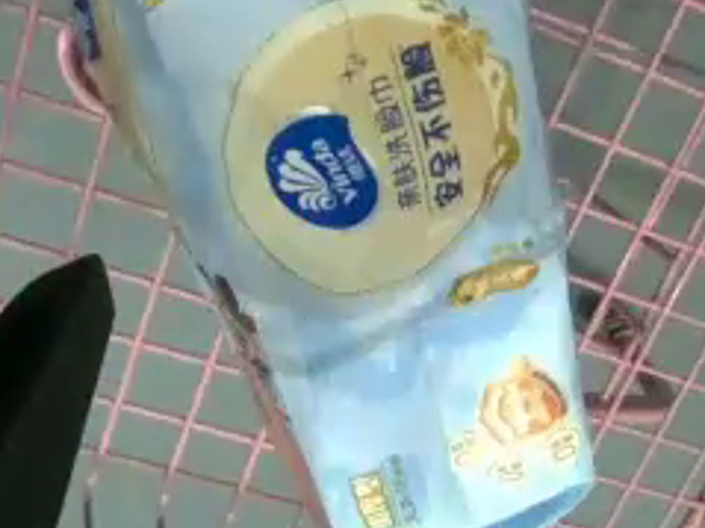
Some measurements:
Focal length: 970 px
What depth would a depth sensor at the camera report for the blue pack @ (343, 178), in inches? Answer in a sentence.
Measured from the camera, the blue pack @ (343, 178) is 7.1 inches away.
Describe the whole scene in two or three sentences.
A light blue plastic package with a round beige label and a dark blue Vinda logo lies at an angle on a pink wire grid. A dark, pointed shape, likely part of the gripper, comes in from the lower left. A greyish surface is visible through the gaps in the grid.
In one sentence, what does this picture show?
It shows a light blue Vinda-branded package resting in or on a pink wire basket or cart, seen from a gripper's camera.
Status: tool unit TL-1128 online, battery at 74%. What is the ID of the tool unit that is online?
TL-1128
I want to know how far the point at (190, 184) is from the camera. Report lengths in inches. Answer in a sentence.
The distance between the lens and the point at (190, 184) is 7.0 inches.
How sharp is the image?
Somewhat soft and blurry
